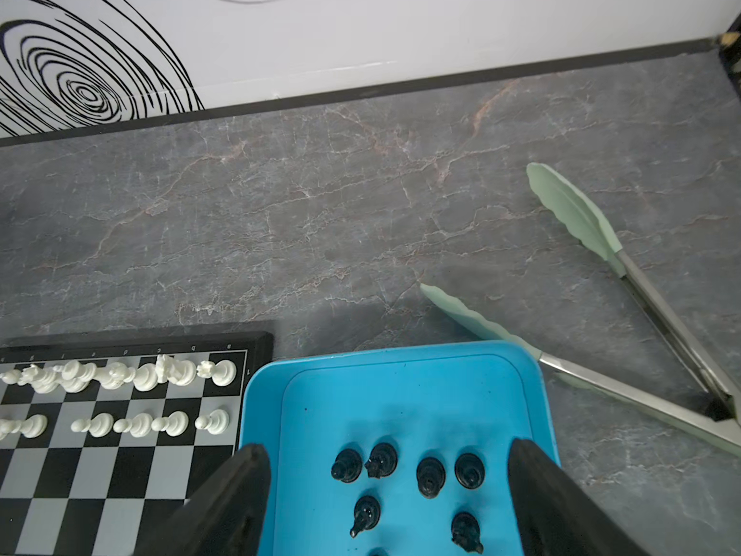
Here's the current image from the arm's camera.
Determine the axial distance between the fingertips and the board at (62, 495). I need it in cm. Return JSON. -> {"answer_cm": 8.4}
What's the vertical misalignment between the gripper heading and the board at (62, 495), seen in the wrist cam? I need it in cm. Return JSON. Positive means down. -> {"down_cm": 15.8}
Horizontal alignment with the board at (62, 495) requires moving which way, left or right? Return JSON. -> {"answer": "left"}
What's the approach-axis offset to the blue tray at (447, 401) from the fingertips? I need it in cm. Return JSON. -> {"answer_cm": 10.7}
How much left-right adjustment before the fingers are lined up with the blue tray at (447, 401)? I need it in cm. Return JSON. Use signs: + is left. -> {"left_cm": -4.5}
